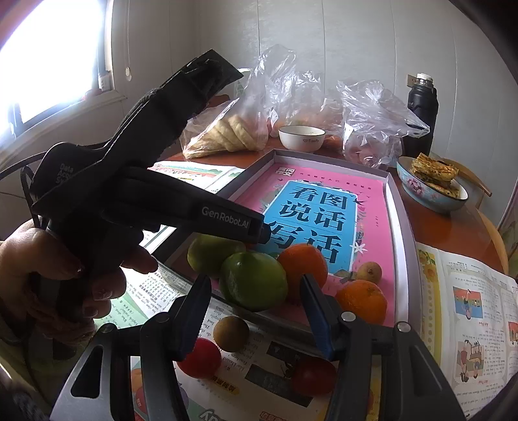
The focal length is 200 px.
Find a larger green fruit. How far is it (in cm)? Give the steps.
Pixel: (252, 279)
Opposite edges: (253, 252), (253, 311)
Size in pixels = 311 - 252 = 59 px
Real size ≈ 3.8 cm
Depth = focal length · real size / size in pixels = 200 · 3.8 / 59 = 12.9 cm
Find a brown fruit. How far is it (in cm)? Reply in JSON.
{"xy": [230, 332], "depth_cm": 12.3}
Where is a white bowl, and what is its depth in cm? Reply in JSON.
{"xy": [295, 138], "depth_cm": 40.0}
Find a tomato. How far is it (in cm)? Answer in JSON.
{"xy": [202, 363], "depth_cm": 10.3}
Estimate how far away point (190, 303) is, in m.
0.086
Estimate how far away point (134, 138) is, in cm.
6.6
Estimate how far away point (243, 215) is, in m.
0.102
